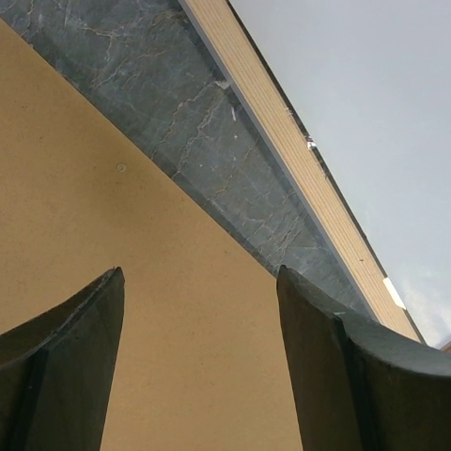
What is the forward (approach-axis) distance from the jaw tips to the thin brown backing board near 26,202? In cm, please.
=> 6.7 centimetres
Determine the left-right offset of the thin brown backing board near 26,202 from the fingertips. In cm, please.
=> 9.4 centimetres left
